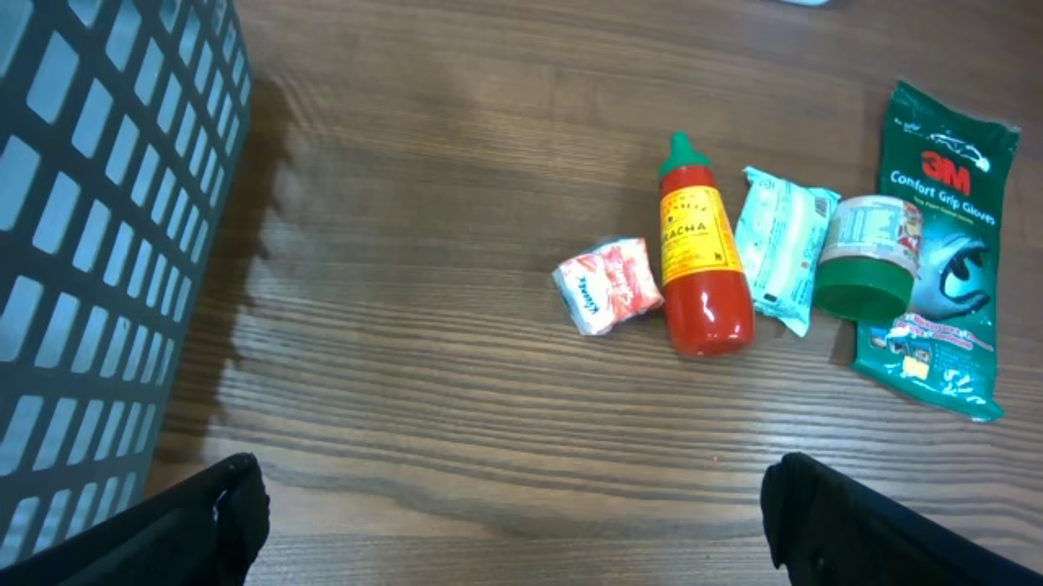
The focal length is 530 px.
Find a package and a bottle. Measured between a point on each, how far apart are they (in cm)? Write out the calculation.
Package: at (787, 210), depth ≈ 42.8 cm
Bottle: at (704, 279), depth ≈ 37.0 cm
Difference across the image ≈ 10.5 cm
Depth difference = 42.8 - 37.0 = 5.8 cm
Straight-line distance = √(difference across the image² + depth difference²) = √(10.5² + 5.8²) = 12.0 cm
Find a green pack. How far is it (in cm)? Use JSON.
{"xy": [924, 352], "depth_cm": 43.5}
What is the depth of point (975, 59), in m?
0.548
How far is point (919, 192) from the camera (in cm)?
47.3
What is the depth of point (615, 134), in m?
0.447
